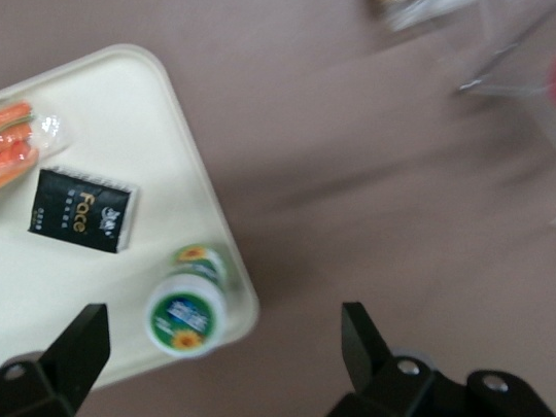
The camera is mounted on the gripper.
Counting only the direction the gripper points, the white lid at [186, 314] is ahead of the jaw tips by 8.7 centimetres.
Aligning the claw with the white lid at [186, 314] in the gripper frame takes 3.3 centimetres left and 4.8 centimetres down.
